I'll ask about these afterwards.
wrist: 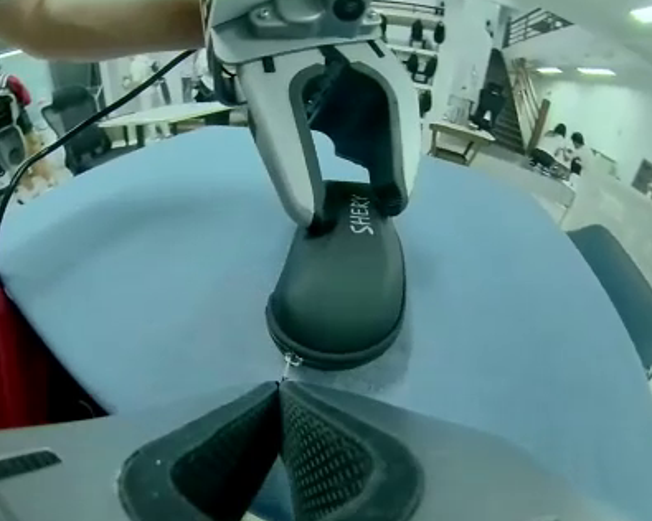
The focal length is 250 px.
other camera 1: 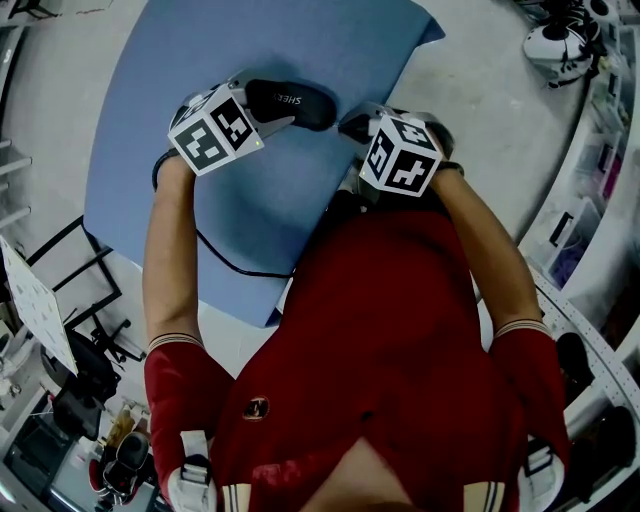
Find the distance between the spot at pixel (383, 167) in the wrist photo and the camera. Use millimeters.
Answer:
145
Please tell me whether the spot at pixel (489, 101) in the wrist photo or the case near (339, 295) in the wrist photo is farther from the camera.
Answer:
spot at pixel (489, 101) in the wrist photo
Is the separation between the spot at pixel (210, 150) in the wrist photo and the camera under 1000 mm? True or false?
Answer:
true
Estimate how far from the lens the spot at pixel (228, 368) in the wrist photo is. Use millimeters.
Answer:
127
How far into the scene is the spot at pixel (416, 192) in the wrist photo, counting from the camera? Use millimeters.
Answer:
366
